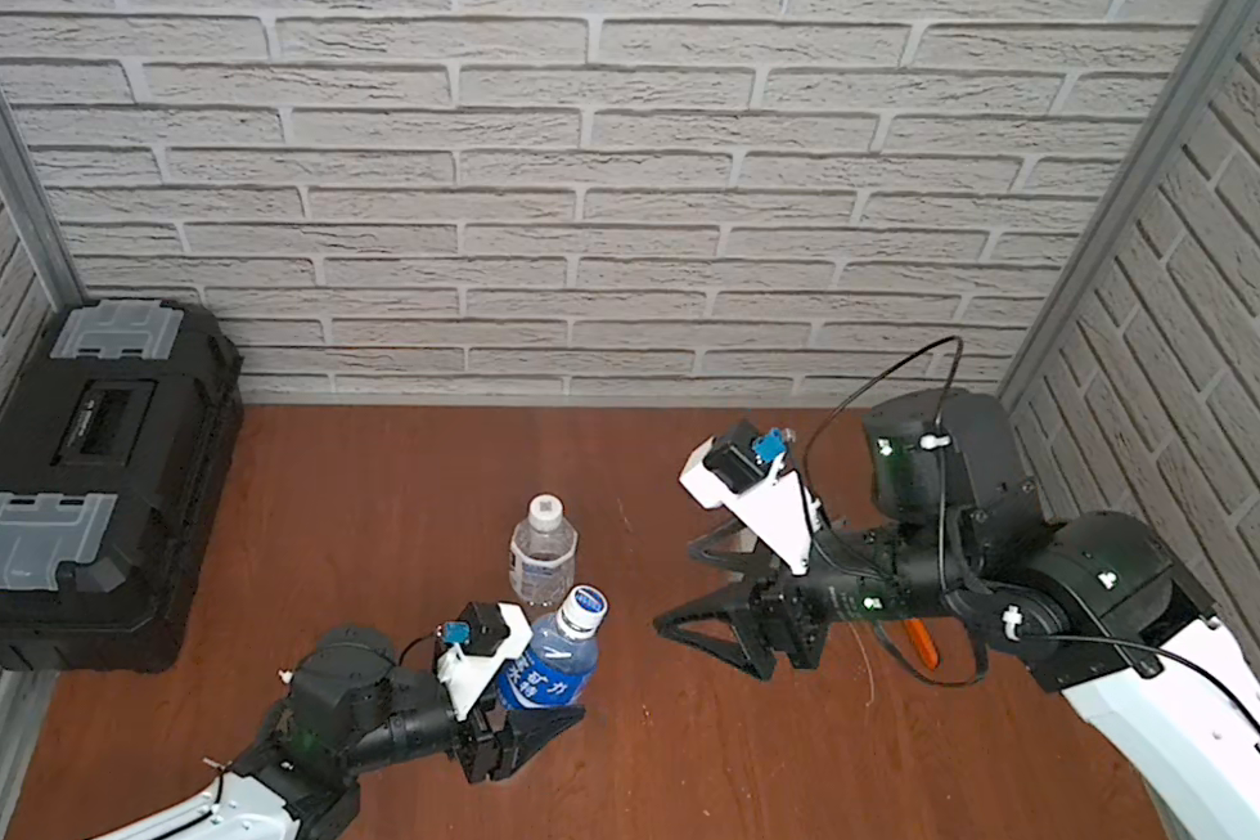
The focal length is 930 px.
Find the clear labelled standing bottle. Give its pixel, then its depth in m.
(544, 557), 0.871 m
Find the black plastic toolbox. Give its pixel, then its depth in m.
(79, 535), 0.870 m
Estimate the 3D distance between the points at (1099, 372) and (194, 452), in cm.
103.7
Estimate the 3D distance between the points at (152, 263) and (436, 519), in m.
0.455
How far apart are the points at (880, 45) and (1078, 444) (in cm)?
53.7
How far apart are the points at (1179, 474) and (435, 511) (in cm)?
79.0
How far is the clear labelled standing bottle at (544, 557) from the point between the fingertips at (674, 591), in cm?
24.5
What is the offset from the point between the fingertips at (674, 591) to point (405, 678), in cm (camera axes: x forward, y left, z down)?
-0.4, 18.4, 5.9
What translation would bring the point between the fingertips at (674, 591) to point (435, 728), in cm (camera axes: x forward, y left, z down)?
6.4, 17.0, 11.1
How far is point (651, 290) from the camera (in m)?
1.140
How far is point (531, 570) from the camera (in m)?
0.878
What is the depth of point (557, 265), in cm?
111.6
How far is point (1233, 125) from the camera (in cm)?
88.1
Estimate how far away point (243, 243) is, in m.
1.086
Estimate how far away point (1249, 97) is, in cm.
86.3
